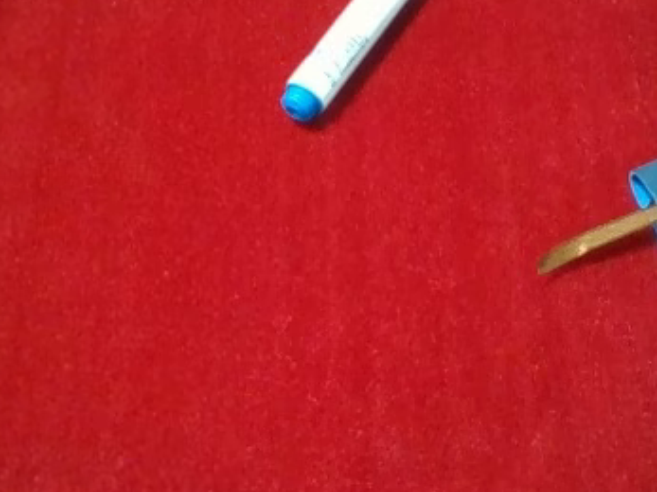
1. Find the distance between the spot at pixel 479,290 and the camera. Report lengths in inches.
About 14.8 in from the camera.
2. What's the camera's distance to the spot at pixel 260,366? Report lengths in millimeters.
365 mm from the camera.
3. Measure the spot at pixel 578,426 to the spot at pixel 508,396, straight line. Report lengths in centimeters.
It comes to 2.3 cm.
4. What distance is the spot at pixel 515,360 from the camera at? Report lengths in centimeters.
I'd estimate 36.1 cm.
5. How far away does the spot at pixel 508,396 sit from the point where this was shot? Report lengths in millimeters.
About 355 mm.
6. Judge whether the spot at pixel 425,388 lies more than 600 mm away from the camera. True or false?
false
